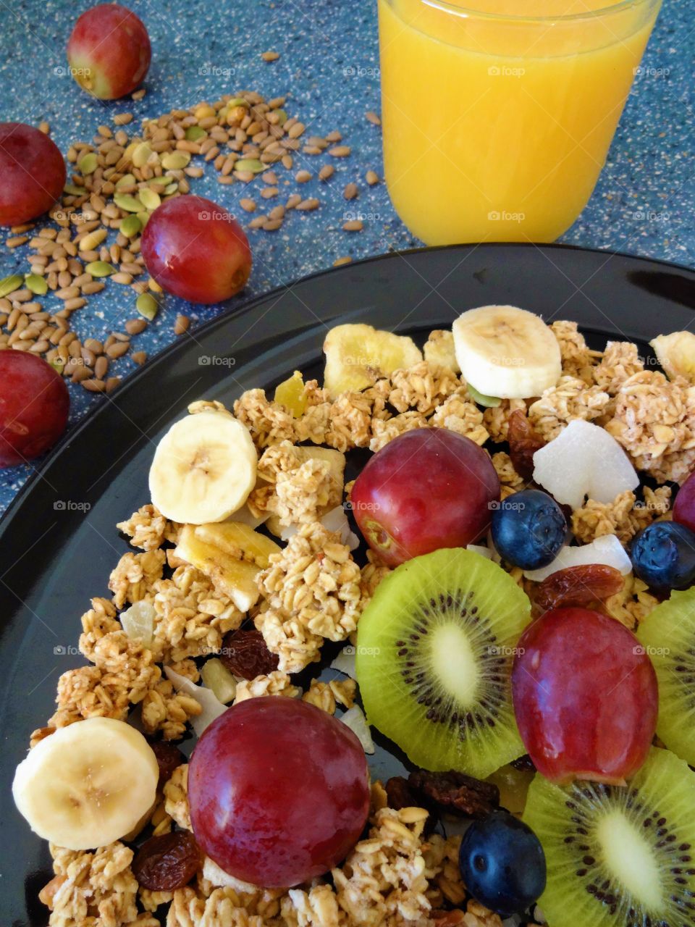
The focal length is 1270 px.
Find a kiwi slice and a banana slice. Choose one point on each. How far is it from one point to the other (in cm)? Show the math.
Kiwi slice: pixel (443, 661), depth ≈ 24.1 cm
Banana slice: pixel (86, 782), depth ≈ 22.6 cm
Gap in the image plane ≈ 6.7 cm
Depth gap = 24.1 − 22.6 = 1.5 cm
Straight-line distance = √(gap in the image plane² + depth gap²) = √(6.7² + 1.5²) = 6.9 cm
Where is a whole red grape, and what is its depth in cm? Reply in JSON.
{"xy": [277, 791], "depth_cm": 21.4}
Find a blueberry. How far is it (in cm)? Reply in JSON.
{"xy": [502, 863], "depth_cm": 21.3}
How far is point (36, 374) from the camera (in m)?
0.297
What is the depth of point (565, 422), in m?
0.270
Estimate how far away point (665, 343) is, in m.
0.285
